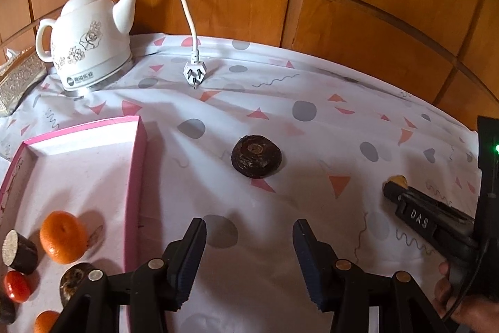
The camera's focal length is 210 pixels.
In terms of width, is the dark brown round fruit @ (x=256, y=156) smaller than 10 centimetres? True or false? true
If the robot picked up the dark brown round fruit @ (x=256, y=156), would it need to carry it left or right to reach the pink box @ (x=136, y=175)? left
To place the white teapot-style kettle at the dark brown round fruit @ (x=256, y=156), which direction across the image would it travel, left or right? right
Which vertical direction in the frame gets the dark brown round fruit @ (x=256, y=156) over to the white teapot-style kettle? up
